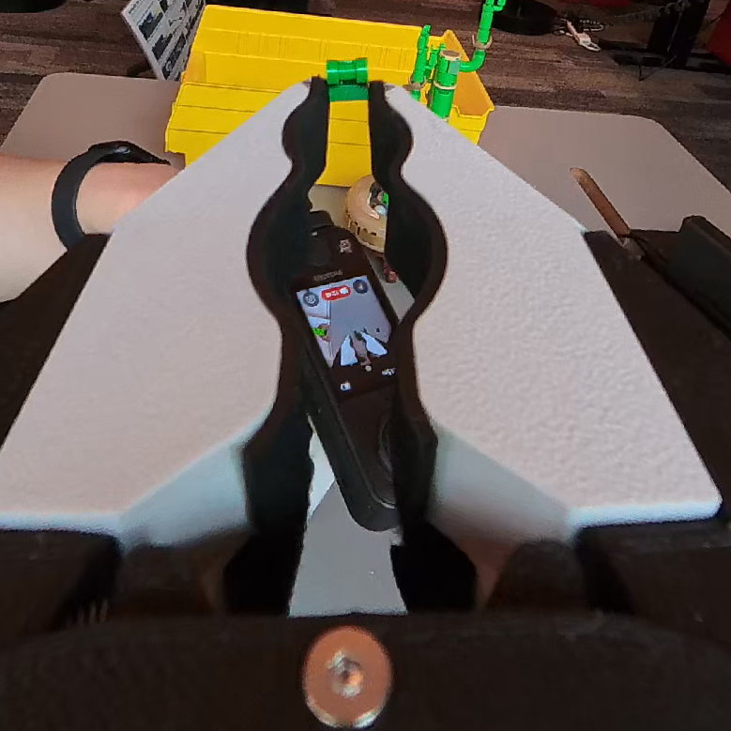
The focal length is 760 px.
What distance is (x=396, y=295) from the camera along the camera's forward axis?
466mm

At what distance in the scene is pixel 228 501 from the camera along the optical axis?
0.248 ft

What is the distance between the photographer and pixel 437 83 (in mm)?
520

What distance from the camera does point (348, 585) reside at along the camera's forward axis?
17.04 inches

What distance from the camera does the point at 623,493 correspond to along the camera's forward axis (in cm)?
7.1

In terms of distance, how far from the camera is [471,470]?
0.07 meters

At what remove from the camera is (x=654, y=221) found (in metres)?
0.74

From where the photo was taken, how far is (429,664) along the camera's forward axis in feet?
0.19

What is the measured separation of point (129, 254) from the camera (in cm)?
9.1
